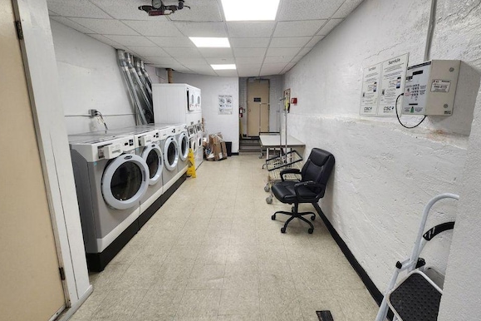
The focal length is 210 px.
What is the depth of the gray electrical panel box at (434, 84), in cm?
100.7
